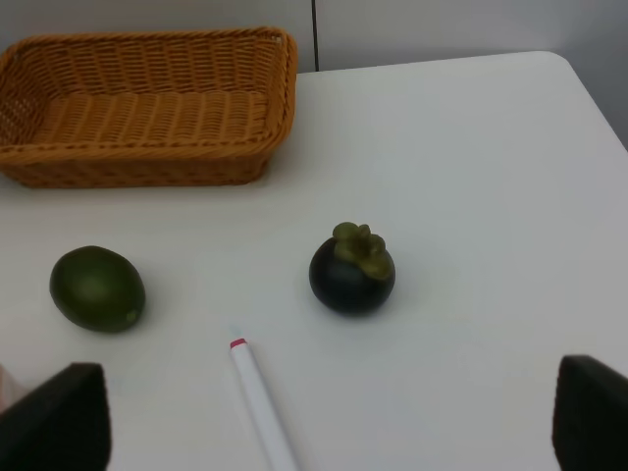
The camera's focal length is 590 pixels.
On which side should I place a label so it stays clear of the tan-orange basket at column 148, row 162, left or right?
Right
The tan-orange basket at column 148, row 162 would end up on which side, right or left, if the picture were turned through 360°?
Left
